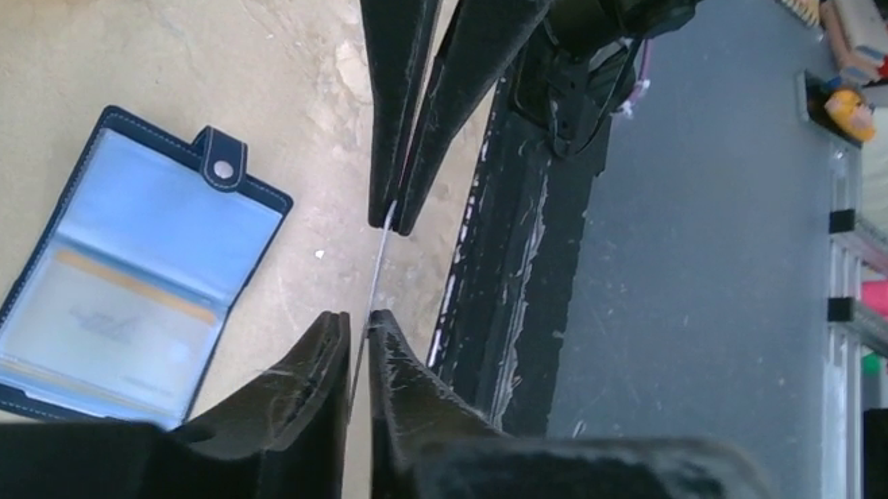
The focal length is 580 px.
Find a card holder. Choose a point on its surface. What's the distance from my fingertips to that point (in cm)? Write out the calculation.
Where the fingertips would meet: at (358, 326), depth: about 14.8 cm
Card holder: at (96, 349), depth: about 28.6 cm
Forward = object depth - fingertip depth = 28.6 - 14.8 = 13.8 cm
Right of the fingertips: about -13.8 cm
Down from the fingertips: about 3.6 cm
Straight-line distance = sqrt(forward^2 + right^2 + down^2) = sqrt(13.8^2 + (-13.8)^2 + 3.6^2) = 19.8 cm
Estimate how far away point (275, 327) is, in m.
0.345
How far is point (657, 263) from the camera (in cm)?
53.0
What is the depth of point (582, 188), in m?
0.495
